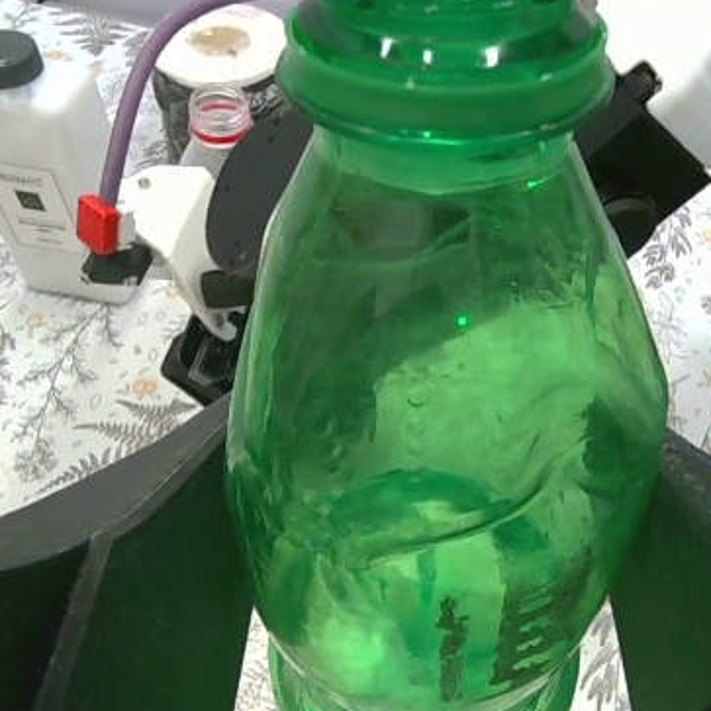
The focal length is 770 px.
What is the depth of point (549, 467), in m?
0.080
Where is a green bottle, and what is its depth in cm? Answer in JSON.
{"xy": [451, 394], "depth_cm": 7.4}
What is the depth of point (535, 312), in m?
0.074
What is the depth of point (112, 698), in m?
0.076
